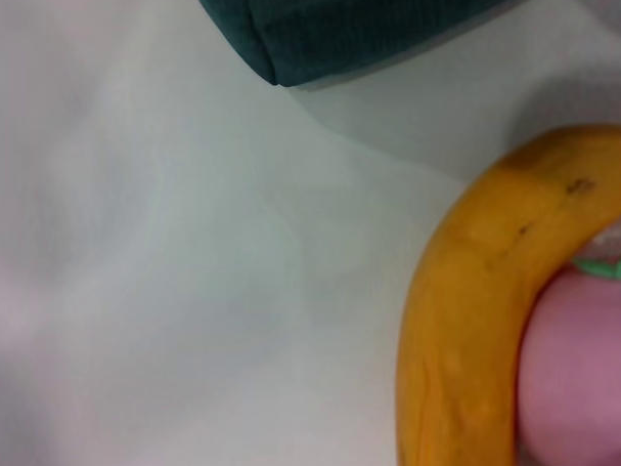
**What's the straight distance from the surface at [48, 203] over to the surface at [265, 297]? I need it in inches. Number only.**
3.6

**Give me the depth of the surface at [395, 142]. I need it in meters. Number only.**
0.209

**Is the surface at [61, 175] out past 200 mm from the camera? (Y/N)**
Y

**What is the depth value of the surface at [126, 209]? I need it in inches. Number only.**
9.1

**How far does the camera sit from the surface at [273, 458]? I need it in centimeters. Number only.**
22.2

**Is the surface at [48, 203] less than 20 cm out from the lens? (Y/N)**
N

